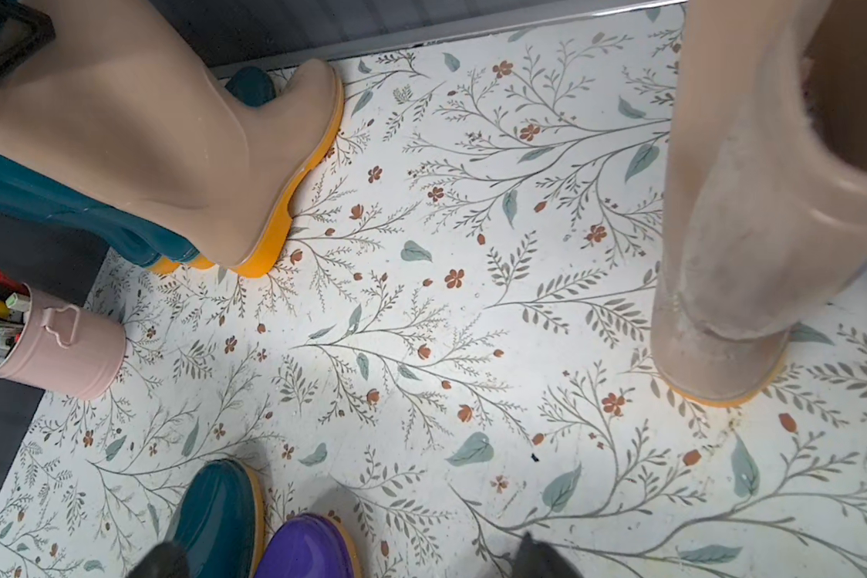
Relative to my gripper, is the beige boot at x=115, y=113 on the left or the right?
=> left
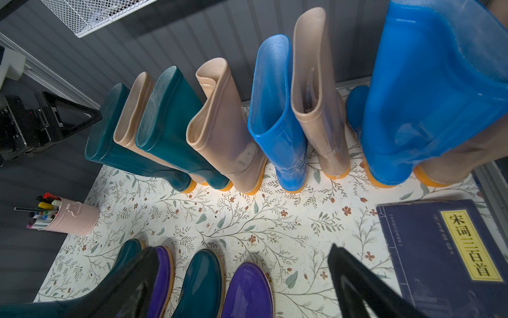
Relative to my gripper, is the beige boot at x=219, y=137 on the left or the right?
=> left
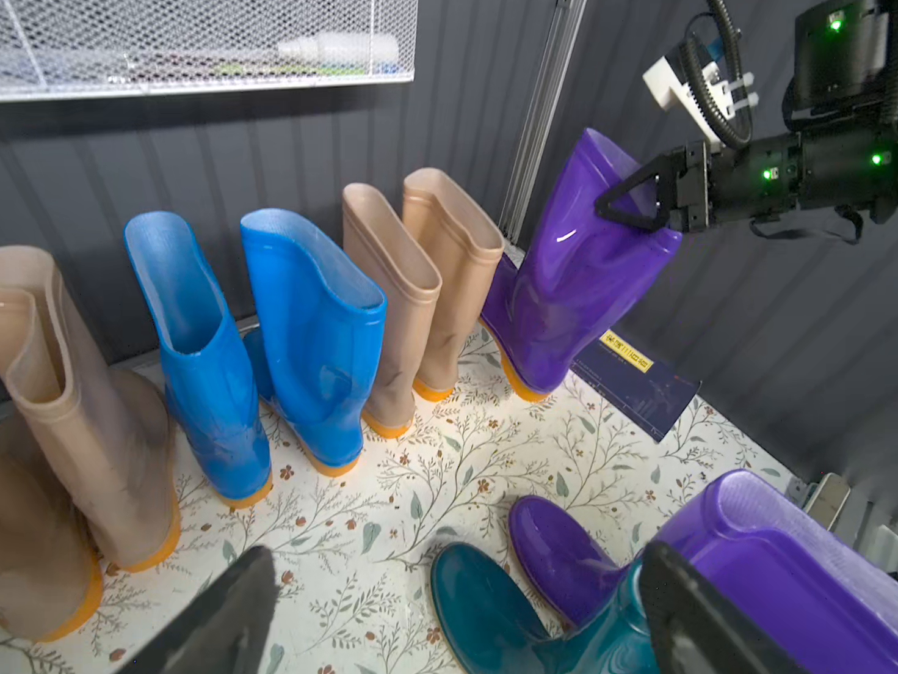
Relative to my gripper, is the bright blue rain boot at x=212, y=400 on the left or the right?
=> left
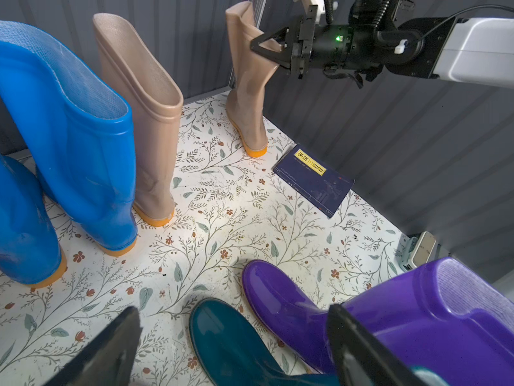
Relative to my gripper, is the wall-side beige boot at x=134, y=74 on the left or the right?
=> left
